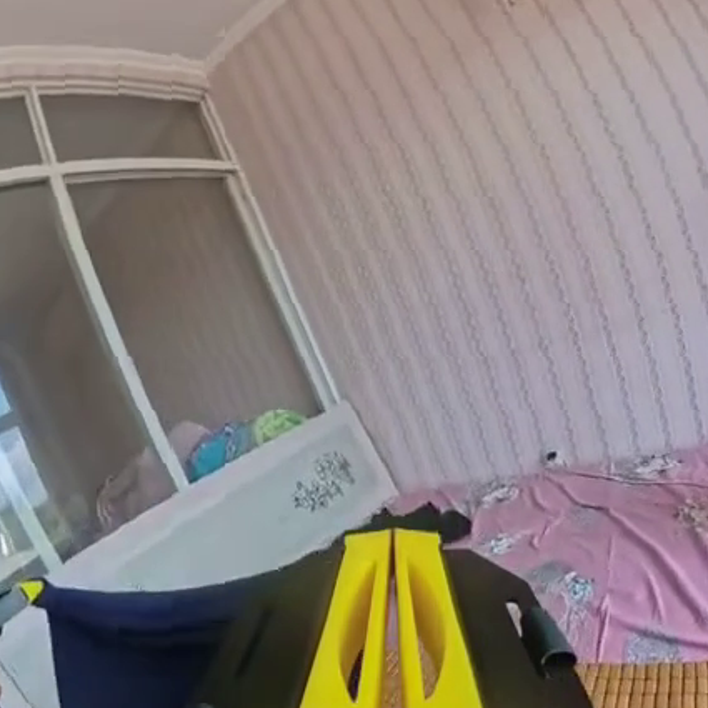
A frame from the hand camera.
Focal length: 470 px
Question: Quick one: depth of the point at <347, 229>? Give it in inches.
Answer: 94.7 in.

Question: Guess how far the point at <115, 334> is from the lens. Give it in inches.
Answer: 71.6 in.

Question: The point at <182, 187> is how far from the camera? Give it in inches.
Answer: 95.6 in.

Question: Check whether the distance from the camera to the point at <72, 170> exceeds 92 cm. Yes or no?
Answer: Yes.

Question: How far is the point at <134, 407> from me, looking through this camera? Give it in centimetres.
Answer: 178.2 cm.

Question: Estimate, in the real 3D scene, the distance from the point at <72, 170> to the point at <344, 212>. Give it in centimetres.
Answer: 126.8 cm.

